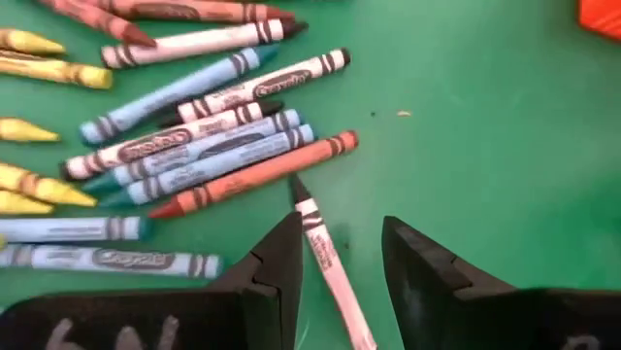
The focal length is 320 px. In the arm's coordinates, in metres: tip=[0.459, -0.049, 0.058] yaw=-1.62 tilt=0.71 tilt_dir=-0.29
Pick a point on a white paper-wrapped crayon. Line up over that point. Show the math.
White paper-wrapped crayon: at (330, 262)
Spot straight below the gripper: (325, 239)
Error right in the image ≈ 0.002 m
Error up in the image ≈ -0.010 m
Image right, in the arm's axes = (cos(yaw), sin(yaw)) = (cos(-1.62), sin(-1.62)) = (-0.049, -0.999)
Image up, in the arm's axes = (-sin(yaw), cos(yaw)) = (0.999, -0.049)
Move = error right × image right + error up × image up = 0.002 × (-0.049, -0.999) + (-0.010) × (0.999, -0.049) = (-0.010, -0.002) m
Target = tip + move = (0.459, -0.049) + (-0.010, -0.002) = (0.449, -0.051) m
Distance to move = √((-0.010)² + (-0.002)²) = 0.010 m
Lined up already (within 0.02 m)? 0.010 < 0.02, so yes
